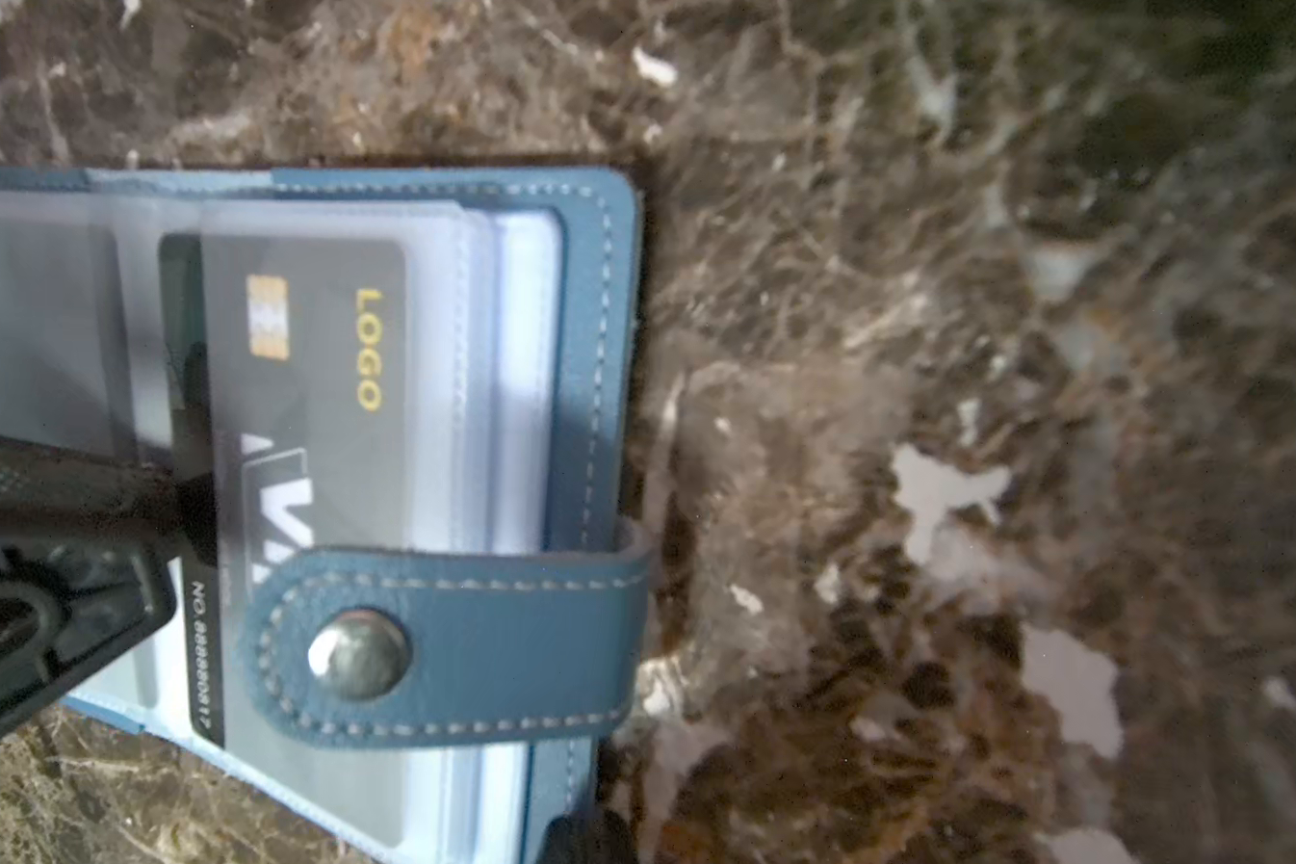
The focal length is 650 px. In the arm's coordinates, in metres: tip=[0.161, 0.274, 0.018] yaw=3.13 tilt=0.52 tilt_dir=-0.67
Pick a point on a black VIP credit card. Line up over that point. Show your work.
Black VIP credit card: pixel (313, 357)
Spot straight below the gripper: (592, 819)
Offset right in the image ≈ -0.038 m
Offset up in the image ≈ 0.067 m
Image right, in the arm's axes = (cos(yaw), sin(yaw)) = (cos(3.13), sin(3.13)) = (-1.000, 0.012)
Image up, in the arm's axes = (-sin(yaw), cos(yaw)) = (-0.012, -1.000)
Move = offset right * image right + offset up * image up = -0.038 * (-1.000, 0.012) + 0.067 * (-0.012, -1.000) = (0.037, -0.067) m
Target = tip + move = (0.161, 0.274) + (0.037, -0.067) = (0.198, 0.207) m
Length of the move = sqrt(0.037^2 + (-0.067)^2) = 0.077 m
Already lined up (within 0.02 m)? 0.077 >= 0.02, so no
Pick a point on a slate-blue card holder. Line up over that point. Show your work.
Slate-blue card holder: pixel (592, 300)
Spot straight below the gripper: (592, 819)
Offset right in the image ≈ 0.004 m
Offset up in the image ≈ 0.073 m
Image right, in the arm's axes = (cos(yaw), sin(yaw)) = (cos(3.13), sin(3.13)) = (-1.000, 0.012)
Image up, in the arm's axes = (-sin(yaw), cos(yaw)) = (-0.012, -1.000)
Move = offset right * image right + offset up * image up = 0.004 * (-1.000, 0.012) + 0.073 * (-0.012, -1.000) = (-0.005, -0.073) m
Target = tip + move = (0.161, 0.274) + (-0.005, -0.073) = (0.156, 0.201) m
Length of the move = sqrt((-0.005)^2 + (-0.073)^2) = 0.073 m
Already lined up (within 0.02 m)? 0.073 >= 0.02, so no
